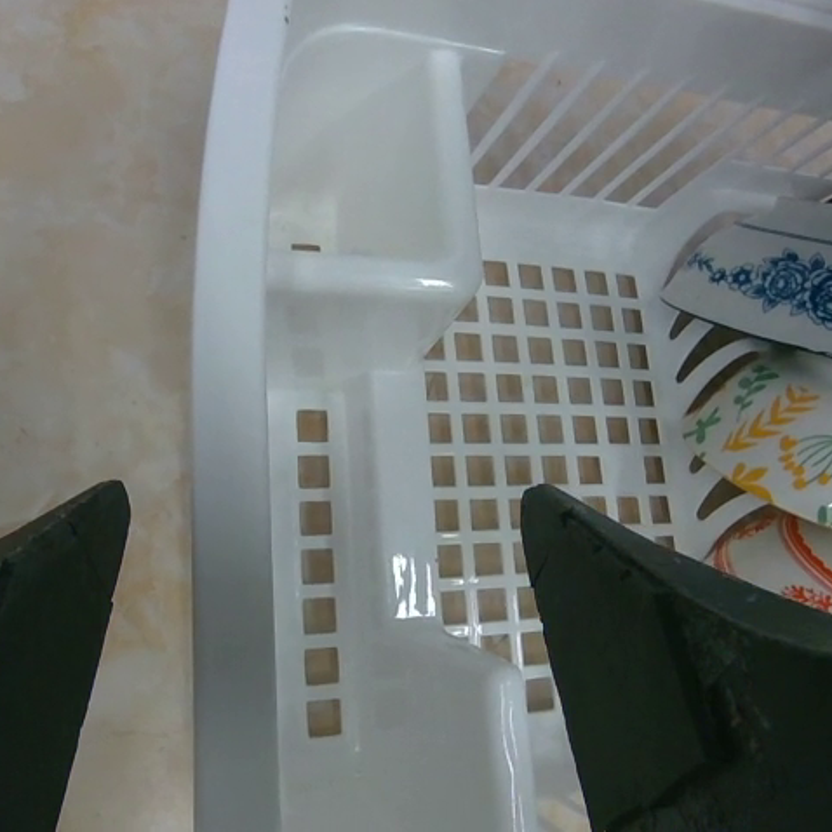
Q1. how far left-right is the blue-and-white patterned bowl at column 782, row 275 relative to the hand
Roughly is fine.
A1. 19 centimetres right or so.

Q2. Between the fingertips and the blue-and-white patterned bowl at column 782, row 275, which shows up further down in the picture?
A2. The fingertips are further down in the picture.

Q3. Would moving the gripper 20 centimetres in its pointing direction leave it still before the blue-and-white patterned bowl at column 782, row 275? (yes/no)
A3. no

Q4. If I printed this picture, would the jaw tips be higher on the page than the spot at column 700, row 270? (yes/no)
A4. No.

